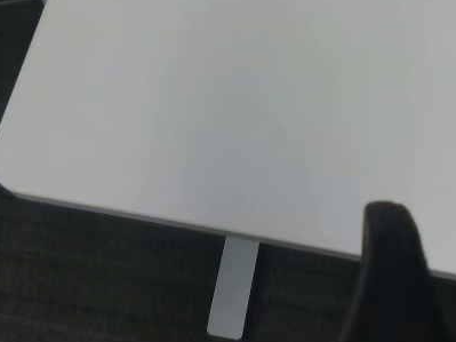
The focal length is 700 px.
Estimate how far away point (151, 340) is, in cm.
135.6
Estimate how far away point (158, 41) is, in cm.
53.6
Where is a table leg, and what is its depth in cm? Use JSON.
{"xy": [236, 284], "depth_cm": 138.7}
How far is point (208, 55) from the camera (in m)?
0.530
